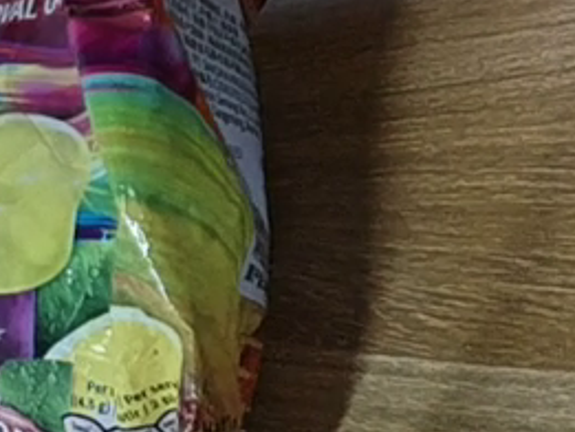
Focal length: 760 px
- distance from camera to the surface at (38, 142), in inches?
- It's roughly 3.8 inches from the lens.
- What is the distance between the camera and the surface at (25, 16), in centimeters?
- The surface at (25, 16) sits about 9.9 centimeters away.
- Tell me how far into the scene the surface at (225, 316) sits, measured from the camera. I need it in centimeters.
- Depth: 8.7 centimeters.
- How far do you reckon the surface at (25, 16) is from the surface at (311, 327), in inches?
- Looks like 2.4 inches.
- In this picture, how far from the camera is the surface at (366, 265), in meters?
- Estimated at 0.113 meters.
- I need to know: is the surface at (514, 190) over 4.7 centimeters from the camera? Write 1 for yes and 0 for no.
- 1
